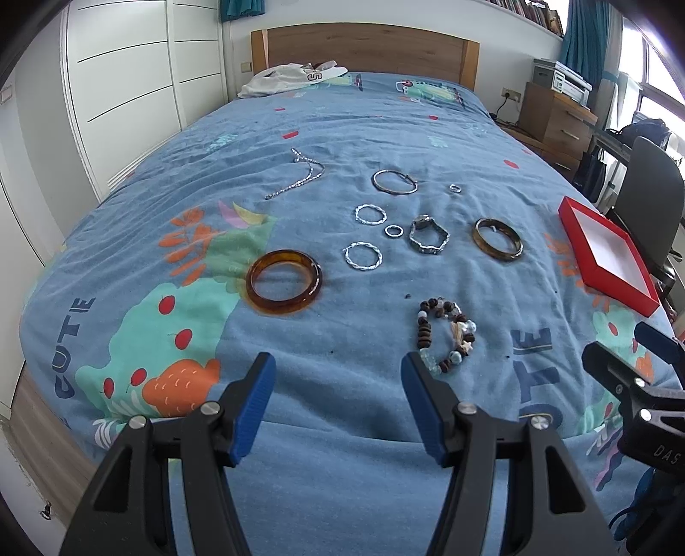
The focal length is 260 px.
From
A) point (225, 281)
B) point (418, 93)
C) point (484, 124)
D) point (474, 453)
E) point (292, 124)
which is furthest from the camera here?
point (418, 93)

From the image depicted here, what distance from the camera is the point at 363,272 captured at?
0.26 m

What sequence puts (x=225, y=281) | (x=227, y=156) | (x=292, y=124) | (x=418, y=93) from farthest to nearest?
(x=418, y=93), (x=292, y=124), (x=227, y=156), (x=225, y=281)

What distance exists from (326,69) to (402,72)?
56.2cm

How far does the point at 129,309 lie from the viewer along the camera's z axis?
23.0 centimetres

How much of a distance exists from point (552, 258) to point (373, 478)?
34.5cm

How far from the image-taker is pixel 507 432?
0.204ft

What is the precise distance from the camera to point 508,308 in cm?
22.6

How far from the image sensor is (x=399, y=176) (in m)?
0.38

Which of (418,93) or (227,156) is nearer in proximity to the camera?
(227,156)

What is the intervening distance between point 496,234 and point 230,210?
0.36 m

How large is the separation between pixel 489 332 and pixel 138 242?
1.489ft

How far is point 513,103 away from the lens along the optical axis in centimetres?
129.1

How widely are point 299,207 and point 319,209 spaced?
0.085 ft

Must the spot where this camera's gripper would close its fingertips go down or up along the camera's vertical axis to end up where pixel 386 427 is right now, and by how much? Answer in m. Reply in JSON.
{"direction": "down", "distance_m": 0.064}

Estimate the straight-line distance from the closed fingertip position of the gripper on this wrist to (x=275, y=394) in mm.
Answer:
83

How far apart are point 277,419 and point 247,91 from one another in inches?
60.75

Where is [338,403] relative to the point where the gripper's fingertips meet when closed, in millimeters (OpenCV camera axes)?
(-1, 48, 45)

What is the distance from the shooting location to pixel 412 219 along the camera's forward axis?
12.40 inches

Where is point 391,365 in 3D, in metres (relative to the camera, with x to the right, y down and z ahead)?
(0.041, 0.060, 0.196)

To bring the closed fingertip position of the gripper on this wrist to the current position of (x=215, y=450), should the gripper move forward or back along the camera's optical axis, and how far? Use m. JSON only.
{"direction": "back", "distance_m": 0.072}

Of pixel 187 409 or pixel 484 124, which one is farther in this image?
pixel 484 124

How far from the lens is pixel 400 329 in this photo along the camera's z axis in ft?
0.71

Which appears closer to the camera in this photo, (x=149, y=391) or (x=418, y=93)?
(x=149, y=391)

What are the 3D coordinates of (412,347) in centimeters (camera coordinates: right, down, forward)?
(6.0, 4.8, 20.5)

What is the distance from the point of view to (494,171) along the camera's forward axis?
1.455 feet

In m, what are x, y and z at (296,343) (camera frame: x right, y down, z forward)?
(-0.035, 0.045, 0.210)
